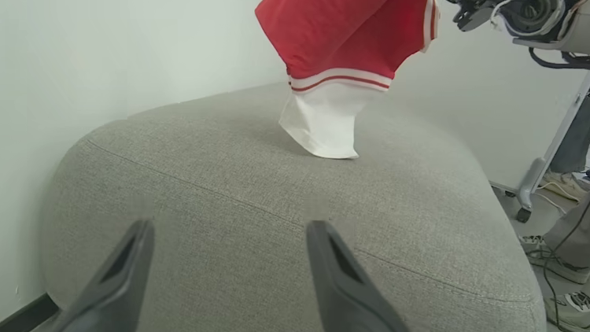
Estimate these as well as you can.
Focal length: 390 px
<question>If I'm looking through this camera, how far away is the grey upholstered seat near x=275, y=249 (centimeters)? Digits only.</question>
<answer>35.7</answer>
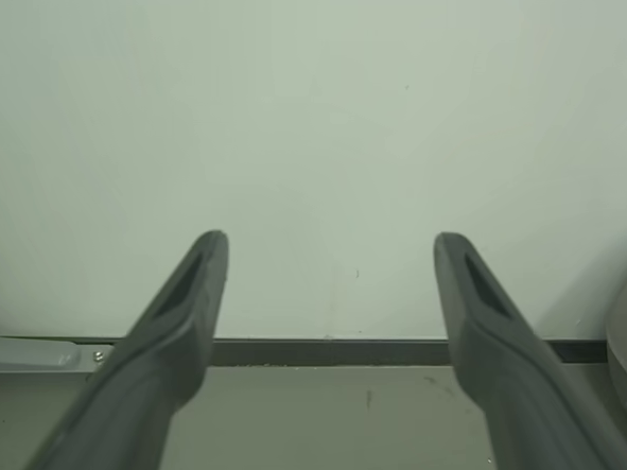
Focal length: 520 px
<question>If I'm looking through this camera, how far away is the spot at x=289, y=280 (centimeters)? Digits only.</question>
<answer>67.9</answer>
